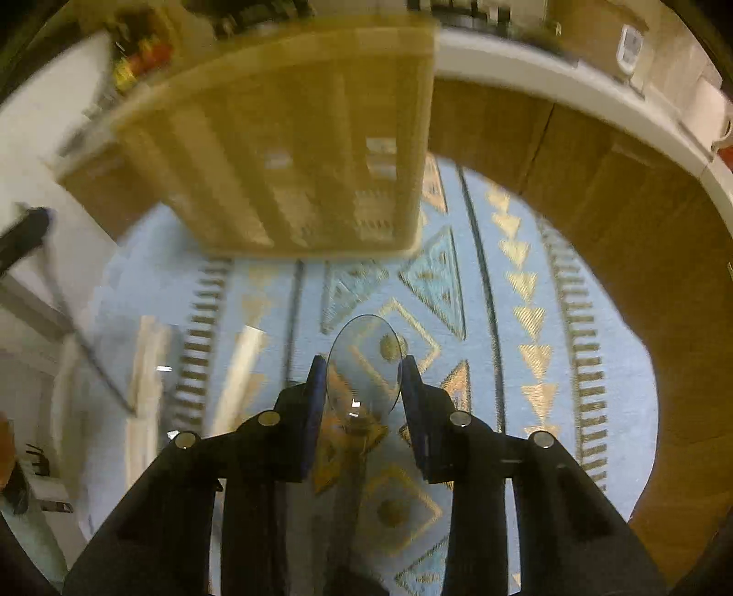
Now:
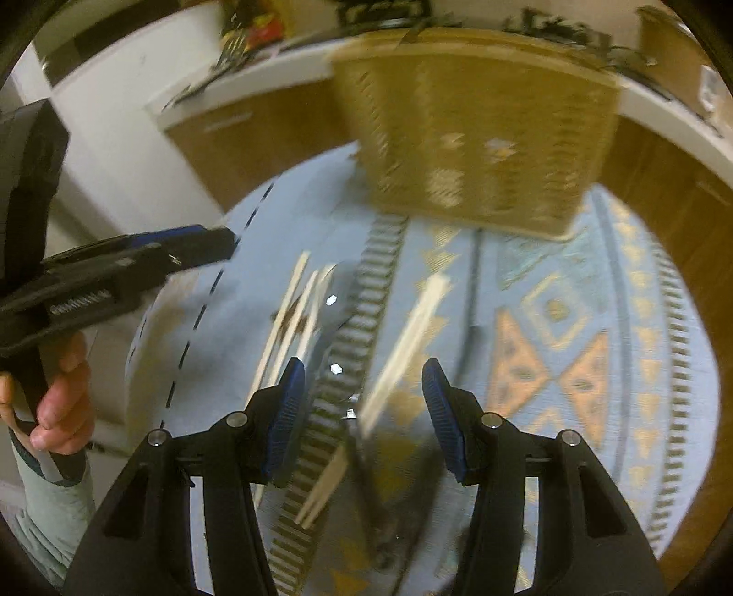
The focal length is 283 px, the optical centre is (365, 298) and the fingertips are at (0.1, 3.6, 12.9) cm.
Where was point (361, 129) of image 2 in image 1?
[161, 185]
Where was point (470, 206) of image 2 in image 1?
[285, 239]
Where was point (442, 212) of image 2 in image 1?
[262, 250]
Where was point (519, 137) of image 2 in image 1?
[321, 146]
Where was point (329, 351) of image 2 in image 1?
[170, 416]
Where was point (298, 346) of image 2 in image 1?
[148, 413]
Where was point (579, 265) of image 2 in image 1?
[433, 281]
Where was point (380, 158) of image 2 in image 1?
[187, 209]
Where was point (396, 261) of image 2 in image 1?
[219, 315]
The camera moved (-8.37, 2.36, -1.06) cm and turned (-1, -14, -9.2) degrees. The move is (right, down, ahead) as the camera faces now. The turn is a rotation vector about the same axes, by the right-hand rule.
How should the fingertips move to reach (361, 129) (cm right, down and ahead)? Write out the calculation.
Same point in image 1: (161, 185)
Lens distortion: too large to triangulate
Depth by eye ≈ 17.8 cm
Right of the camera ≈ -0.3 cm
Down from the camera ≈ -12.2 cm
Offset = (right, down, depth) - fingertips = (-0.3, -12.2, 17.8) - (0.1, 3.6, 12.9) = (-0.4, -15.8, 4.9) cm
Between the fingers? no
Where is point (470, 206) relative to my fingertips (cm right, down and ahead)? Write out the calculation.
Same point in image 1: (285, 239)
Lens distortion: too large to triangulate
Depth by eye ≈ 20.2 cm
Right of the camera ≈ 8.2 cm
Down from the camera ≈ -7.2 cm
Offset = (right, down, depth) - fingertips = (8.2, -7.2, 20.2) - (0.1, 3.6, 12.9) = (8.1, -10.8, 7.3) cm
Between the fingers? no
